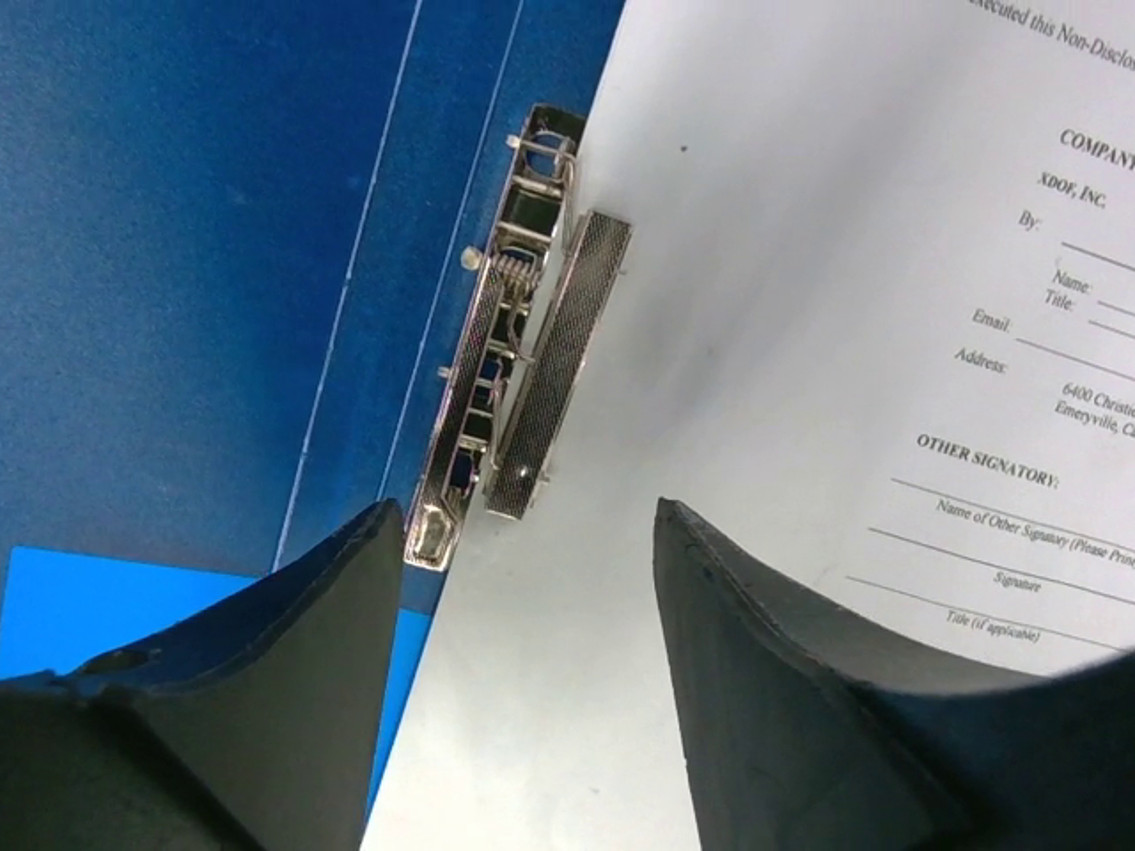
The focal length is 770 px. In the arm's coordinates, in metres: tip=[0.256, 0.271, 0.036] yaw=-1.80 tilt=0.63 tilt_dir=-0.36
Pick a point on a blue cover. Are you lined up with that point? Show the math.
Blue cover: at (87, 268)
Going straight down, the gripper lands at: (519, 479)
Offset right in the picture ≈ -0.086 m
Offset up in the picture ≈ 0.048 m
Picture right, in the arm's axes = (cos(yaw), sin(yaw)) = (cos(-1.80), sin(-1.80)) = (-0.227, -0.974)
Picture up, in the arm's axes = (-sin(yaw), cos(yaw)) = (0.974, -0.227)
Move = offset right · picture right + offset up · picture up = -0.086 · (-0.227, -0.974) + 0.048 · (0.974, -0.227) = (0.066, 0.073) m
Target = tip + move = (0.256, 0.271) + (0.066, 0.073) = (0.322, 0.344) m
Length of the move = √(0.066² + 0.073²) = 0.098 m
Lined up (within 0.02 m)? 0.098 ≥ 0.02, so no
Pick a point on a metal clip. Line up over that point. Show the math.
Metal clip: at (504, 367)
Going straight down, the gripper lands at: (519, 479)
Offset right in the picture ≈ -0.003 m
Offset up in the picture ≈ 0.026 m
Picture right, in the arm's axes = (cos(yaw), sin(yaw)) = (cos(-1.80), sin(-1.80)) = (-0.227, -0.974)
Picture up, in the arm's axes = (-sin(yaw), cos(yaw)) = (0.974, -0.227)
Move = offset right · picture right + offset up · picture up = -0.003 · (-0.227, -0.974) + 0.026 · (0.974, -0.227) = (0.026, -0.003) m
Target = tip + move = (0.256, 0.271) + (0.026, -0.003) = (0.282, 0.268) m
Length of the move = √(0.026² + (-0.003)²) = 0.026 m
Lined up before the move (within 0.02 m)? 0.026 ≥ 0.02, so no
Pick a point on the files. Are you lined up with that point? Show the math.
Files: at (850, 268)
Going straight down, the gripper lands at: (519, 479)
Offset right in the picture ≈ 0.072 m
Offset up in the picture ≈ 0.047 m
Picture right, in the arm's axes = (cos(yaw), sin(yaw)) = (cos(-1.80), sin(-1.80)) = (-0.227, -0.974)
Picture up, in the arm's axes = (-sin(yaw), cos(yaw)) = (0.974, -0.227)
Move = offset right · picture right + offset up · picture up = 0.072 · (-0.227, -0.974) + 0.047 · (0.974, -0.227) = (0.029, -0.081) m
Target = tip + move = (0.256, 0.271) + (0.029, -0.081) = (0.285, 0.190) m
Length of the move = √(0.029² + (-0.081)²) = 0.086 m
Lined up (within 0.02 m)? 0.086 ≥ 0.02, so no
